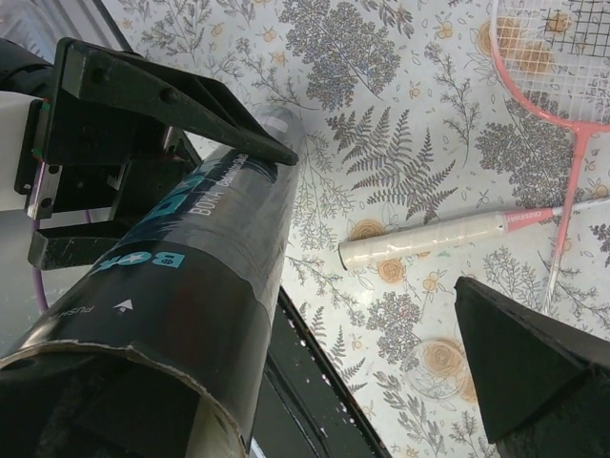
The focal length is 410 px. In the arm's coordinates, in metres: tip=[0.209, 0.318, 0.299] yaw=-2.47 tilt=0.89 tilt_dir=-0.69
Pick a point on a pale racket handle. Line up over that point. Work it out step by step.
Pale racket handle: pixel (468, 229)
Where the gripper would land: (409, 248)
Error right in the image ≈ 0.056 m
Error up in the image ≈ 0.018 m
Image right, in the arm's axes = (cos(yaw), sin(yaw)) = (cos(-2.47), sin(-2.47)) = (-0.783, -0.622)
Image up, in the arm's axes = (-sin(yaw), cos(yaw)) = (0.622, -0.783)
Move = error right * image right + error up * image up = 0.056 * (-0.783, -0.622) + 0.018 * (0.622, -0.783) = (-0.033, -0.049) m
New position = tip + move = (0.209, 0.318) + (-0.033, -0.049) = (0.176, 0.269) m
Length of the move = sqrt((-0.033)^2 + (-0.049)^2) = 0.059 m
Lined up before the move (within 0.02 m)? 0.059 >= 0.02, so no
